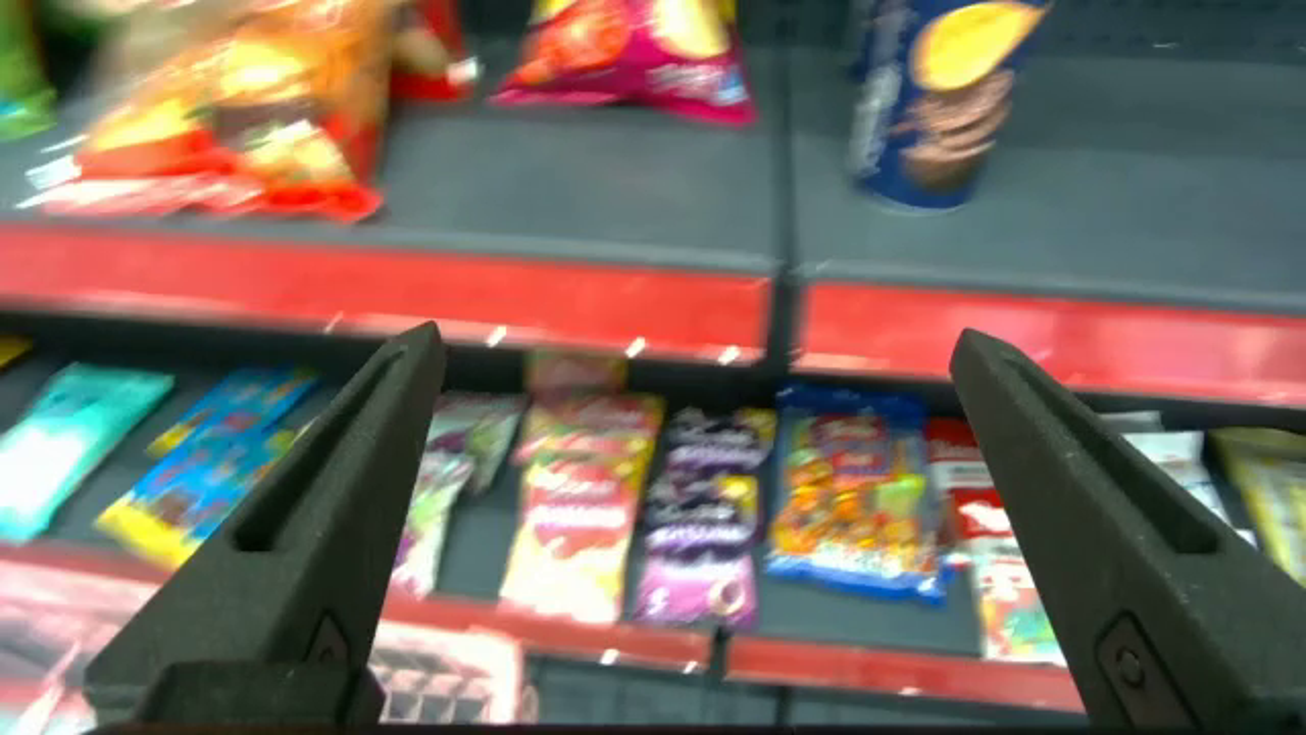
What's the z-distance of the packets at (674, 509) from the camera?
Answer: 68.5 centimetres
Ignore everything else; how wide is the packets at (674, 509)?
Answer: 11.7 centimetres
